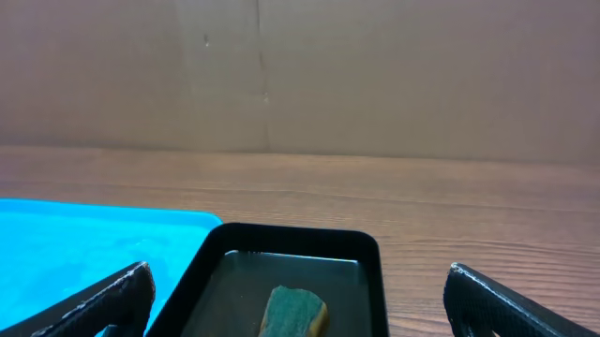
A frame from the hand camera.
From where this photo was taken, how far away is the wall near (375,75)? I'd estimate 55.5 centimetres.
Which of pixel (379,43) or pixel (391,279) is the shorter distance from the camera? Pixel (391,279) is closest.
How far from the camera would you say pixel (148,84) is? 62.4 centimetres, roughly.
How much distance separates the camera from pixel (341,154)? 63.3 centimetres.
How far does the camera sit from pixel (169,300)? Depth: 26.8 centimetres.
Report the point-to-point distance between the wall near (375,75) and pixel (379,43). About 5.5 centimetres.
